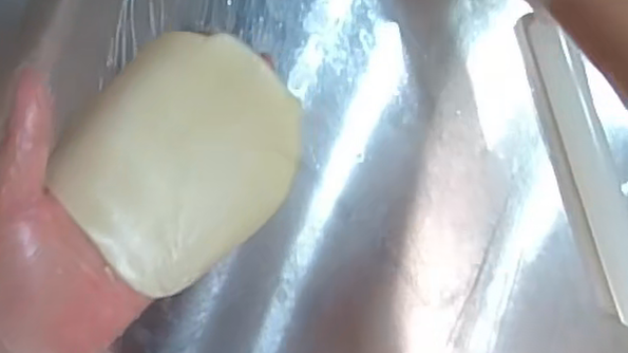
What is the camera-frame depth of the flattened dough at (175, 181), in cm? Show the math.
Opposite edges: (86, 235), (277, 74)
Physical span parallel to the image plane ~ 10.8 cm
Apparent span = sqrt((277 - 86)**2 + (235 - 74)**2) = 250 px
Focal length ~ 700 px
Depth = focal length * physical span / apparent span = 700 * 10.8 / 250 = 30.2 cm
